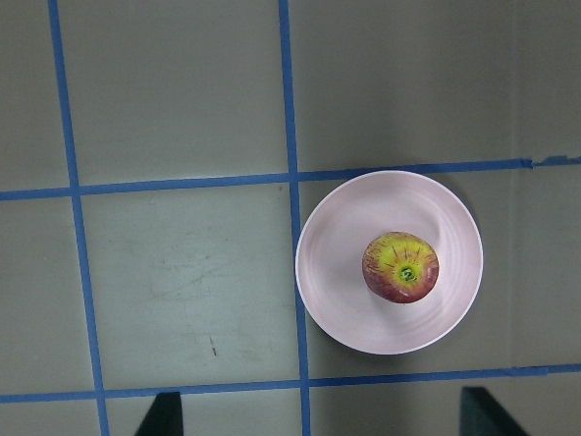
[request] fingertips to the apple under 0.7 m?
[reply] Yes
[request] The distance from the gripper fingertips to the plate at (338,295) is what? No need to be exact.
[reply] 0.35 m
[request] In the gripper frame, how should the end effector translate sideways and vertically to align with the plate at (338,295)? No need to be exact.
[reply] 0.05 m to the right, 0.04 m down
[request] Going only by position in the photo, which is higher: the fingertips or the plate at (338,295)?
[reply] The plate at (338,295)
